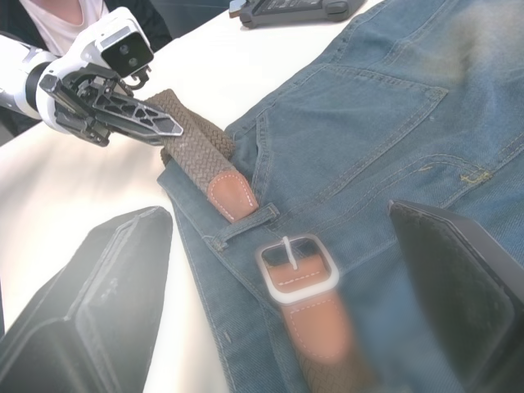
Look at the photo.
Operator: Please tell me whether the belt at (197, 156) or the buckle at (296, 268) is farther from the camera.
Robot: The belt
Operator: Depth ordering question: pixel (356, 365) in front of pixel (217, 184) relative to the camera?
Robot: Yes
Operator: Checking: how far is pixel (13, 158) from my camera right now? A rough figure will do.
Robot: 475 mm
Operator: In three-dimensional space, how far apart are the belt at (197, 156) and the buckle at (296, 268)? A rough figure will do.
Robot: 124 mm
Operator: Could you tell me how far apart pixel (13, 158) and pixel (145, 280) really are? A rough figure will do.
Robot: 532 mm
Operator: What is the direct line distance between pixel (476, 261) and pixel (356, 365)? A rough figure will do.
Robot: 102 mm
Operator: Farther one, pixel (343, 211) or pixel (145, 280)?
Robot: Pixel (343, 211)
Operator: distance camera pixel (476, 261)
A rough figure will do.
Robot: 62 mm
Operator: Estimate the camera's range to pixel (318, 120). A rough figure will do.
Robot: 313 mm
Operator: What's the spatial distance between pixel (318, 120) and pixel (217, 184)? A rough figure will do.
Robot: 129 mm
